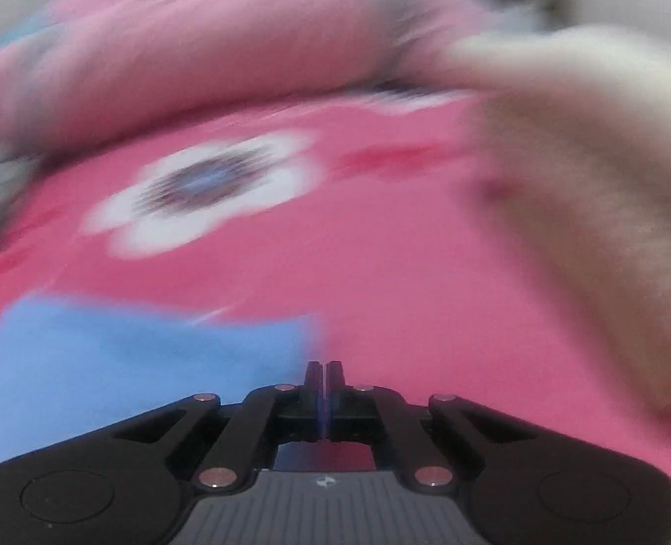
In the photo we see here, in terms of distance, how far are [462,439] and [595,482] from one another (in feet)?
0.097

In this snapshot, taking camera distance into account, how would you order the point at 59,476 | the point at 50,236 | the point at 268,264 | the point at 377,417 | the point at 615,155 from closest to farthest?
1. the point at 59,476
2. the point at 377,417
3. the point at 615,155
4. the point at 268,264
5. the point at 50,236

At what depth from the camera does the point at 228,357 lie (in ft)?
0.563

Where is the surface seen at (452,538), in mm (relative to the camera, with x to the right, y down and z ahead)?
(17, 38, 41)

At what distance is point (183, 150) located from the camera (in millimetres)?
452

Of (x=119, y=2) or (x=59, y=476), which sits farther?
(x=119, y=2)

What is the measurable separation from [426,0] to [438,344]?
25.53 inches

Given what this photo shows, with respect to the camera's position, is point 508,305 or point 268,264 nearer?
point 508,305

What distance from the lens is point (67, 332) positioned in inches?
7.21

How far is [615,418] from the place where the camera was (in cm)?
15.0

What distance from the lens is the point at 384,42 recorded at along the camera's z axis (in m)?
0.539

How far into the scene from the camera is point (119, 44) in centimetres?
41.8

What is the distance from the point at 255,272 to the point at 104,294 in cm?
12.1

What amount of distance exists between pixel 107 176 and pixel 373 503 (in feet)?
1.687

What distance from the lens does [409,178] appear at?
0.367 m

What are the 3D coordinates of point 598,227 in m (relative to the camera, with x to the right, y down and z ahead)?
(0.148, -0.026, 0.170)

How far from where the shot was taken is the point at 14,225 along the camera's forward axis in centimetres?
35.6

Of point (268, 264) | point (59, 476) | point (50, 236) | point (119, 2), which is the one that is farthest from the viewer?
point (119, 2)

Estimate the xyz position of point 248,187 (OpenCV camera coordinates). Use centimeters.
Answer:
(-8.7, -8.6, 36.1)

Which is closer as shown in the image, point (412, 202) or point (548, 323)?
point (548, 323)

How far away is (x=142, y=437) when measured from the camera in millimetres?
65

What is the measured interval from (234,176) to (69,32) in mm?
451

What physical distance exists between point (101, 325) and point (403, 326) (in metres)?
0.181
